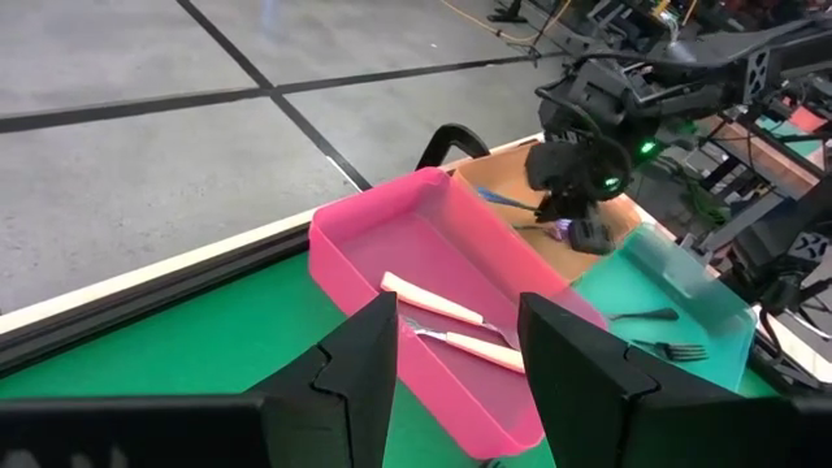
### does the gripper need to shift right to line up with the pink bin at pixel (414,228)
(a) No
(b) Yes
(a)

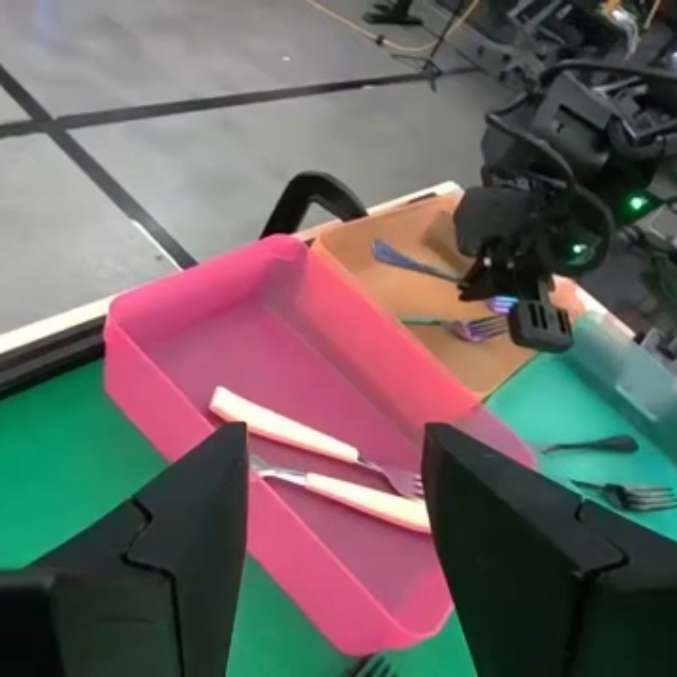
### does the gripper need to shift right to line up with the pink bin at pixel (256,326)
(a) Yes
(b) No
(b)

